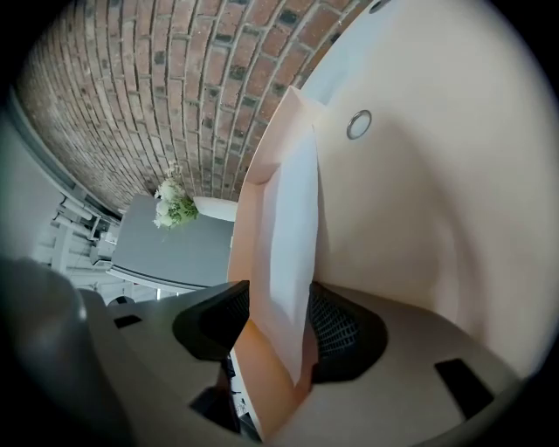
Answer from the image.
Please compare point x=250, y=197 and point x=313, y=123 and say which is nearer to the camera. point x=313, y=123
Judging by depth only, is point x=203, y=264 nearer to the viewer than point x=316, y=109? no
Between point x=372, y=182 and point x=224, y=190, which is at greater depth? point x=224, y=190
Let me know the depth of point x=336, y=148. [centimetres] around 11.2 centimetres
